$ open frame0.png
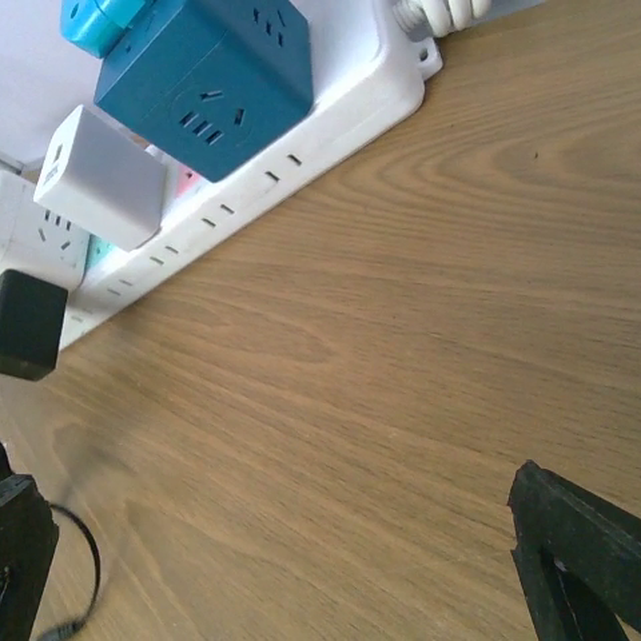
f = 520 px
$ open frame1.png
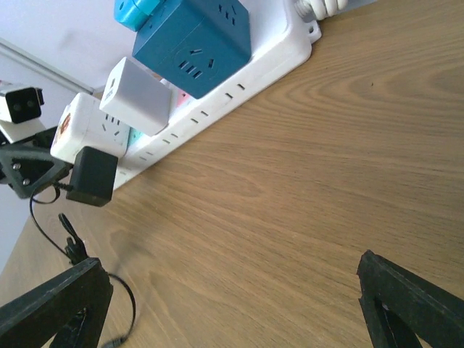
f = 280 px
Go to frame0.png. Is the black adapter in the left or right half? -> Left
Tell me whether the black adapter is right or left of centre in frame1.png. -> Left
